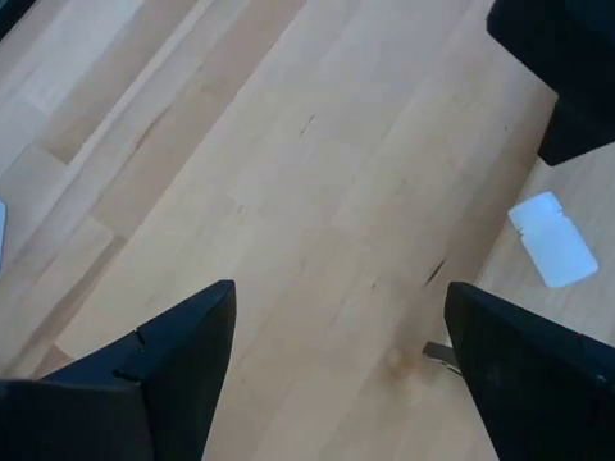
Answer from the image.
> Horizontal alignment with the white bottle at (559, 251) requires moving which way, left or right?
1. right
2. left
1
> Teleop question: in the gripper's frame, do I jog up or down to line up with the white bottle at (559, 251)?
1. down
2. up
1
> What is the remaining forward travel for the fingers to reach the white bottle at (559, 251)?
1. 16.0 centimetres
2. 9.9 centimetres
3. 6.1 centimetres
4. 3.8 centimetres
1
